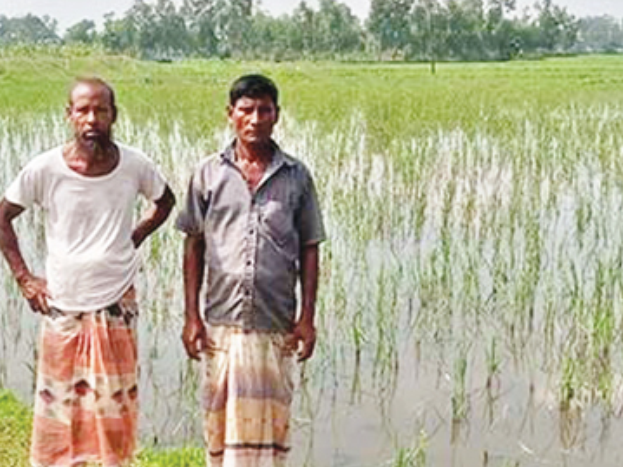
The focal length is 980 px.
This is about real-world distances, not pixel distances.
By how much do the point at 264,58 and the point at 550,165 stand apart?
43.4 m

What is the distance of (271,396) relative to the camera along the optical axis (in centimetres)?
312

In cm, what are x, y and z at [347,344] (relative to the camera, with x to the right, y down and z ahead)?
(21, 65, 576)

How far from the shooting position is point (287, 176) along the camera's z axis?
3106 millimetres

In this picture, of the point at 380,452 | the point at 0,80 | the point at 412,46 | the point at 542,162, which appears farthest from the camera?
the point at 412,46

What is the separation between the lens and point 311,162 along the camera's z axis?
11.1 meters

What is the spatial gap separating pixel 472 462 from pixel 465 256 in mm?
3038

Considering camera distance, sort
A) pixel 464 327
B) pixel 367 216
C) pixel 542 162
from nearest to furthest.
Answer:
pixel 464 327 < pixel 367 216 < pixel 542 162

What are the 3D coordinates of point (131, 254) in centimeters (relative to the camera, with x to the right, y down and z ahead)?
(-59, 7, 316)

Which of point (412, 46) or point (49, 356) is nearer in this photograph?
point (49, 356)

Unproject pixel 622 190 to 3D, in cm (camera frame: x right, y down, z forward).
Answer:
(293, -40, 955)

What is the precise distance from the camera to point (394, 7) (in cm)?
5377

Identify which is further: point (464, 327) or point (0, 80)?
point (0, 80)

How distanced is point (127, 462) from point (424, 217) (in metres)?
5.46

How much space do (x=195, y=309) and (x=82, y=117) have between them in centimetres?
72

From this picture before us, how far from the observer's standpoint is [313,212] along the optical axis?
124 inches

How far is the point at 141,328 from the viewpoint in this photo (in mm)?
5993

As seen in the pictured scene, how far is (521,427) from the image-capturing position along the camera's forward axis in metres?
4.86

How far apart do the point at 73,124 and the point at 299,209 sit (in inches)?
30.0

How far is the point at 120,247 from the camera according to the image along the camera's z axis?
3.13m

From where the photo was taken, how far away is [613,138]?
12.7 m

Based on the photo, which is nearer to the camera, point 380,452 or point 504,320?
point 380,452

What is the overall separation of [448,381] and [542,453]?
832 mm
